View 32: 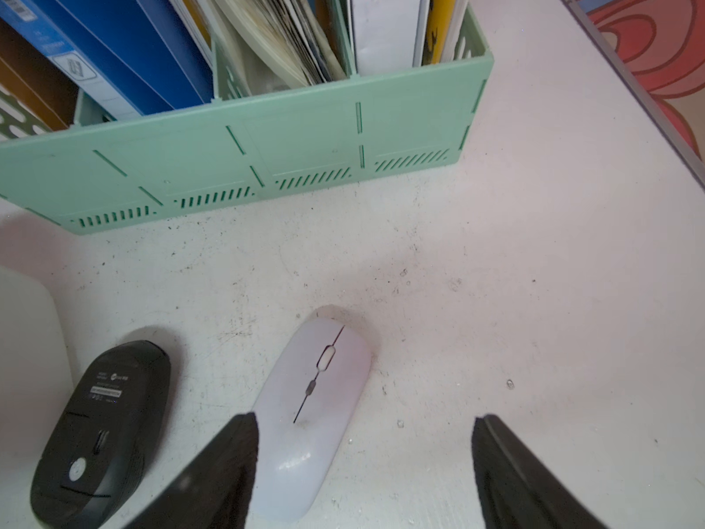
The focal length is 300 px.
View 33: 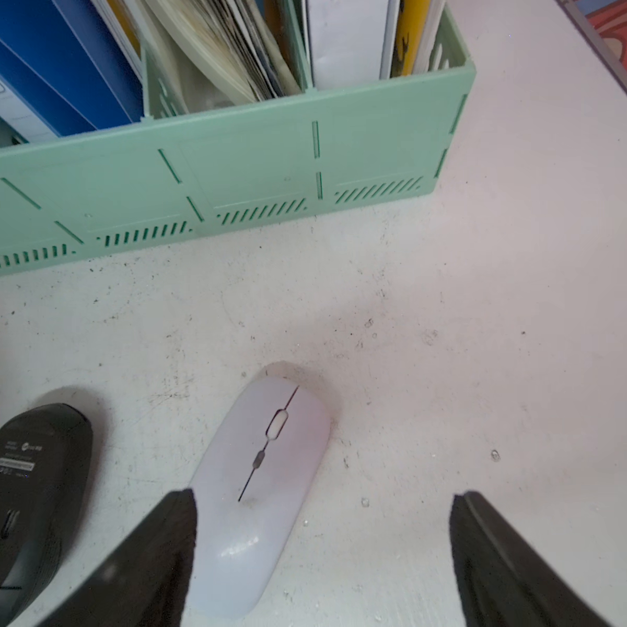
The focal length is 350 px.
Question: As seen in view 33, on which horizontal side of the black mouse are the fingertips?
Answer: right

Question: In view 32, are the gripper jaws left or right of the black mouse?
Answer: right

